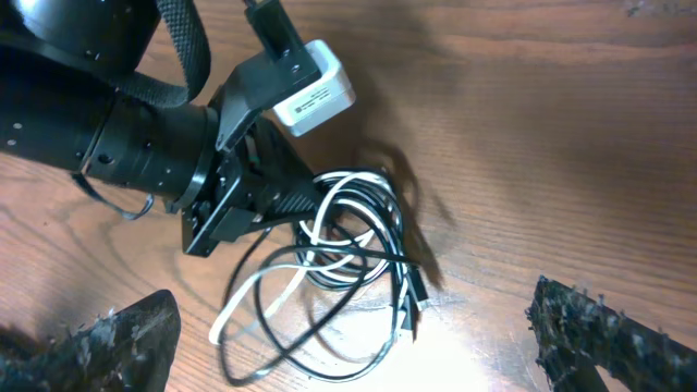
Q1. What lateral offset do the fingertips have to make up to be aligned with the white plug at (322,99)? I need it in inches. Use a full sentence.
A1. With respect to the gripper tips, the lateral displacement of the white plug at (322,99) is 0.5 in left.

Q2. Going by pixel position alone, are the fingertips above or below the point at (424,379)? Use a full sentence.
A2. In the frame, the fingertips are above the point at (424,379).

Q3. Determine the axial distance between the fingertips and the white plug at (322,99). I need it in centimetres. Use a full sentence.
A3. The axial distance from the jaws to the white plug at (322,99) is 11.3 cm.

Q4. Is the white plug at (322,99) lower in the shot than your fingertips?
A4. No.

